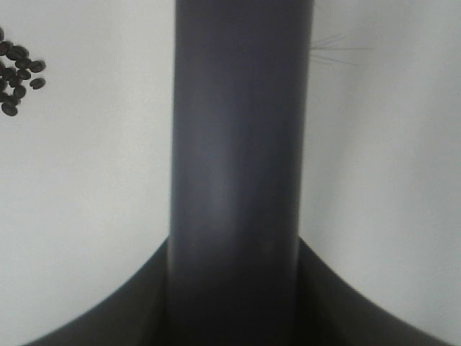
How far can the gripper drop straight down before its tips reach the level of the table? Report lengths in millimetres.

Approx. 157 mm.

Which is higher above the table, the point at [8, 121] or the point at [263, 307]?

The point at [263, 307].

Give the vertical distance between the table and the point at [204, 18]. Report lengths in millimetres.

Approx. 183 mm.

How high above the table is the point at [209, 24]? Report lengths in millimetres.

Approx. 184 mm.

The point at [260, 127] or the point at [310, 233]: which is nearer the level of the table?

The point at [310, 233].

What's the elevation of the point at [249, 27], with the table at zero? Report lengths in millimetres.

Approx. 184 mm.

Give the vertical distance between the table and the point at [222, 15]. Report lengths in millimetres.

Approx. 184 mm.

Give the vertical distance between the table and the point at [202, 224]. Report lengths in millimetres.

Approx. 190 mm.

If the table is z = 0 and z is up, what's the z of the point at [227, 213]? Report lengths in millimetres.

Approx. 191 mm.

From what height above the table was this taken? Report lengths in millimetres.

Approx. 266 mm.

